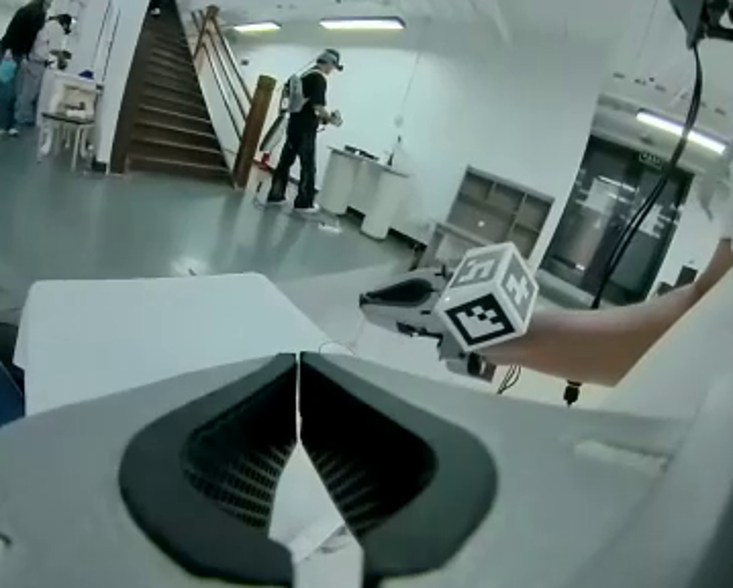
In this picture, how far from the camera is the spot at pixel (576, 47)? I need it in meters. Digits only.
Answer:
2.099
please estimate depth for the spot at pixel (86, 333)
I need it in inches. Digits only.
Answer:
17.7
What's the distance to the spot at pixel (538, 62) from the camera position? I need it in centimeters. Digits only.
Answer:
230.2
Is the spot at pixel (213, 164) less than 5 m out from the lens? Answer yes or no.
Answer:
Yes
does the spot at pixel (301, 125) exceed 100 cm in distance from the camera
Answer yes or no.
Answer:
Yes
